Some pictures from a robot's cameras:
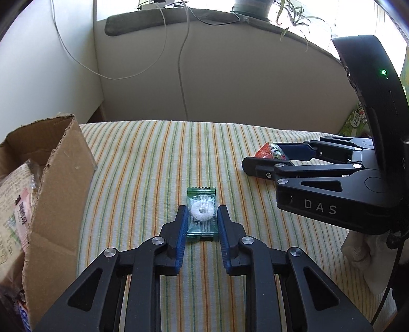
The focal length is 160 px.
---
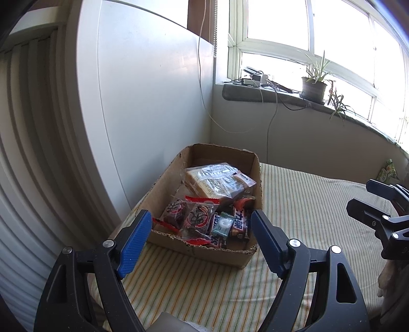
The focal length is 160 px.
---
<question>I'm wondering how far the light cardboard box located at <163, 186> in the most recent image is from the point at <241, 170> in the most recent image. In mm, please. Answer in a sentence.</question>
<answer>Measured in 3D, the distance from the point at <241, 170> in the most recent image to the light cardboard box located at <163, 186> in the most recent image is 203 millimeters.</answer>
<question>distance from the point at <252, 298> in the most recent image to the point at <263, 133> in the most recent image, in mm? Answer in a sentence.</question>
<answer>The segment joining the point at <252, 298> in the most recent image and the point at <263, 133> in the most recent image has a length of 704 millimeters.</answer>
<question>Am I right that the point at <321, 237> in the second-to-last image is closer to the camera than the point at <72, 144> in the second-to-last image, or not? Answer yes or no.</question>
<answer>no</answer>
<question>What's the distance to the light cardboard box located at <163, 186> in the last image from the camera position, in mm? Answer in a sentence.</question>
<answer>The light cardboard box located at <163, 186> in the last image sits 279 millimeters from the camera.</answer>
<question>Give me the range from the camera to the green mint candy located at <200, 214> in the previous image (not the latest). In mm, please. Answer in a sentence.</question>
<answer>From the lens, the green mint candy located at <200, 214> in the previous image (not the latest) is about 122 millimeters away.</answer>
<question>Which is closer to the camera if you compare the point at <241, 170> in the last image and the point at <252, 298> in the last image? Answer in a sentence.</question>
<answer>Out of the point at <241, 170> in the last image and the point at <252, 298> in the last image, closest to the camera is the point at <252, 298> in the last image.</answer>
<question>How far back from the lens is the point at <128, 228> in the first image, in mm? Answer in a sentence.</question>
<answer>The distance from the camera to the point at <128, 228> in the first image is 111 millimeters.</answer>
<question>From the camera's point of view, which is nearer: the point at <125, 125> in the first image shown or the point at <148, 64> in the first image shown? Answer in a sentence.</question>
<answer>Between the point at <125, 125> in the first image shown and the point at <148, 64> in the first image shown, the lens is nearest to the point at <125, 125> in the first image shown.</answer>
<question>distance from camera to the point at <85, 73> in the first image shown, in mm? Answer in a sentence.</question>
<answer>Along the camera's viewing axis, the point at <85, 73> in the first image shown is 324 millimeters out.</answer>
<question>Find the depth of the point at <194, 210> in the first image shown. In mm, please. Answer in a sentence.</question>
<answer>The camera sees the point at <194, 210> in the first image shown at a depth of 124 millimeters.</answer>
